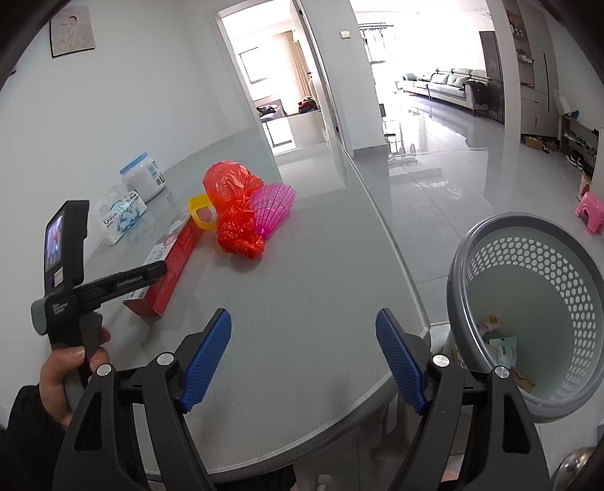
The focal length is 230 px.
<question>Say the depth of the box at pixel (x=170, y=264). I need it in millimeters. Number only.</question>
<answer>268</answer>
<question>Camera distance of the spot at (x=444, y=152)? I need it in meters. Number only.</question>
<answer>1.915</answer>
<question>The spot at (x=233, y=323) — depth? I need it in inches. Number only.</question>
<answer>8.1</answer>
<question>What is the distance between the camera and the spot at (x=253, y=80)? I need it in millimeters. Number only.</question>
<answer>4389</answer>
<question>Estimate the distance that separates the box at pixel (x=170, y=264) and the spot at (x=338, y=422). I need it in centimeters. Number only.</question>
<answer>26.3</answer>
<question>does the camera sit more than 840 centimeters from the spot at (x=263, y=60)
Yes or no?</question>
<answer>no</answer>
